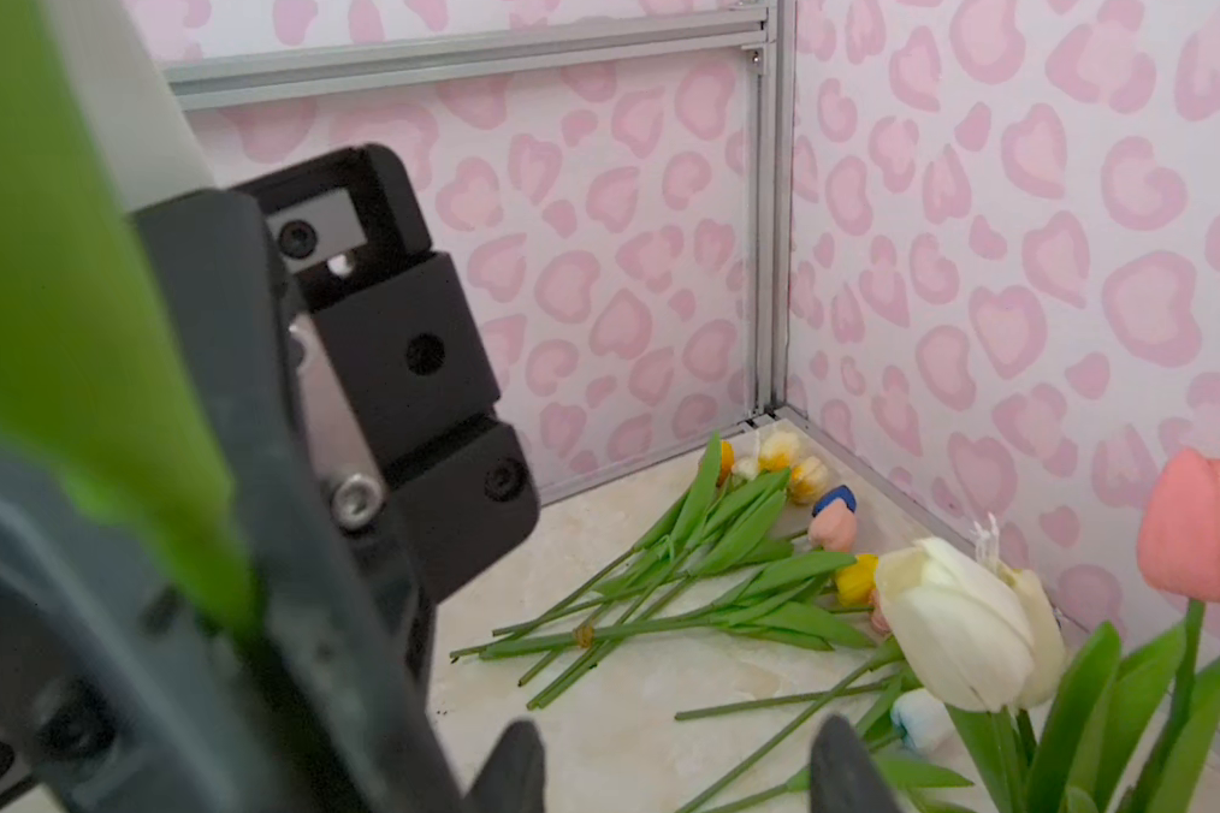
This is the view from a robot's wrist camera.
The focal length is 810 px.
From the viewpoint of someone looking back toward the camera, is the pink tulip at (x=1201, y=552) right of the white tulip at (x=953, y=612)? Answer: no
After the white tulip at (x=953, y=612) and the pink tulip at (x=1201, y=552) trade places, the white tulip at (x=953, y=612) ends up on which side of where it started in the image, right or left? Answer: right
